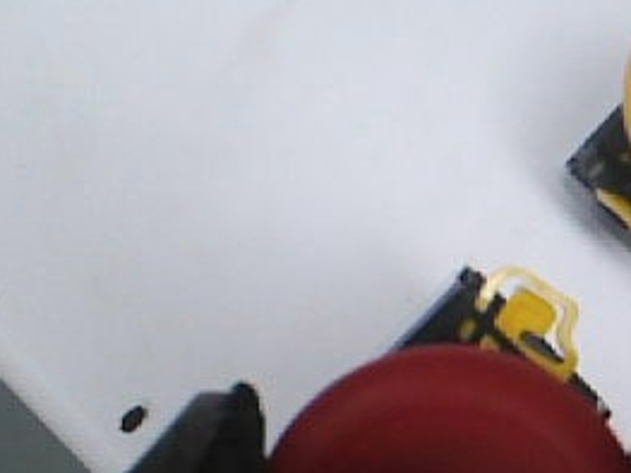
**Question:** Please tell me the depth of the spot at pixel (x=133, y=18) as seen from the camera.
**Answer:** 10 inches.

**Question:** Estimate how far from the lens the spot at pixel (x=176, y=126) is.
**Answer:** 10 inches.

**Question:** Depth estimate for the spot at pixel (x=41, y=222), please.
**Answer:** 10 inches.

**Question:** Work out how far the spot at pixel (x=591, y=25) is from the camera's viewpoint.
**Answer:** 10 inches.

